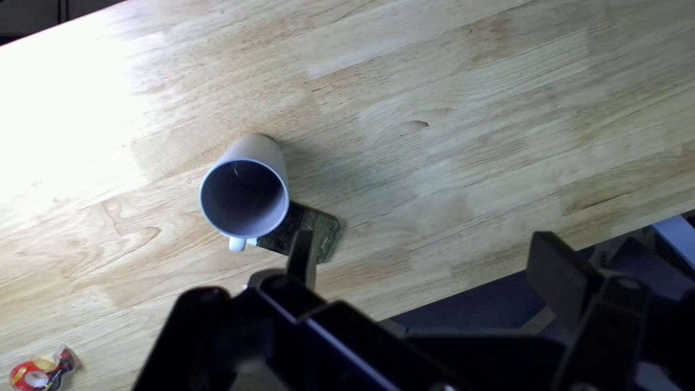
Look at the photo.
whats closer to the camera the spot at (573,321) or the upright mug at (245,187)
the spot at (573,321)
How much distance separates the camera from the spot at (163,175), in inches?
~19.3 inches
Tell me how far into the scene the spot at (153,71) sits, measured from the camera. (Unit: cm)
~44.5 centimeters
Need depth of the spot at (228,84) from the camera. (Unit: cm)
~46.1 centimeters
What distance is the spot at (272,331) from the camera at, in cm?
~11.5 centimeters
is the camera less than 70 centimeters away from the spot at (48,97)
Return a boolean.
true
